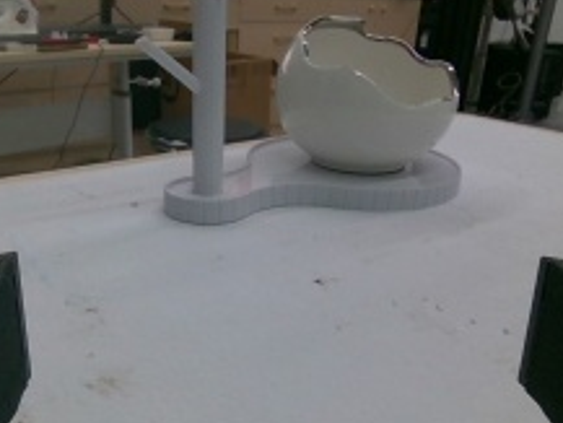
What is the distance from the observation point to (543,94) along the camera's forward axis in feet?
12.504

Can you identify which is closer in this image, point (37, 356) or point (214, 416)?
point (214, 416)

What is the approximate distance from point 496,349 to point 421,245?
0.109 m

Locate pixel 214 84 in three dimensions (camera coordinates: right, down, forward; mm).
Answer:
(-42, -77, 347)

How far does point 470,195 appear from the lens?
1.454 feet

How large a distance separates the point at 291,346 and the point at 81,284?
0.353 ft

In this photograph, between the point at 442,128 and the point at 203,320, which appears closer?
the point at 203,320

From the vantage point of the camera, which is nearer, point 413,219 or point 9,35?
point 413,219

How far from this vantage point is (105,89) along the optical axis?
6.660ft

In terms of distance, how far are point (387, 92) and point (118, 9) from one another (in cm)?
182.8

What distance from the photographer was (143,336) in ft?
0.747

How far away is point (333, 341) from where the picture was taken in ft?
0.781

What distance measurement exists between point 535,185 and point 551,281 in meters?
0.418

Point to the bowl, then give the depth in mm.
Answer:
(367, 97), 389 mm

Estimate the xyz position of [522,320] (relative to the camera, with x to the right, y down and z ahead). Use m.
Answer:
(0.110, 0.051, 0.270)

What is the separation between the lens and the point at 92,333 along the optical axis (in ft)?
0.739

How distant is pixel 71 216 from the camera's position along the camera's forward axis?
1.128 ft

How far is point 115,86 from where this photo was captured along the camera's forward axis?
2.039 meters
